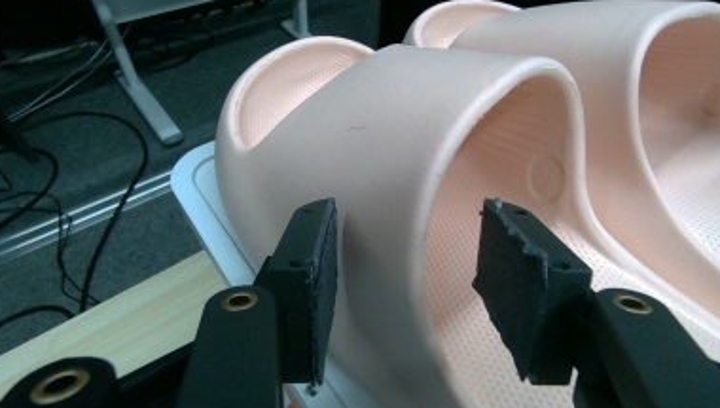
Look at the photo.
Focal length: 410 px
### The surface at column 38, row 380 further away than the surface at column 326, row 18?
no

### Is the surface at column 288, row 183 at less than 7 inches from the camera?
yes

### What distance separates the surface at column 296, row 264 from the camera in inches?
approx. 3.0 inches

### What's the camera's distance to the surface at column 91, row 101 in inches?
approx. 60.4 inches

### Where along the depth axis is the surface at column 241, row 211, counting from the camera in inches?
approx. 6.0 inches

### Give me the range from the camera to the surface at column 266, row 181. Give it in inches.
approx. 5.4 inches

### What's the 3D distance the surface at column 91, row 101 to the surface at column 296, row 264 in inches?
approx. 70.7 inches

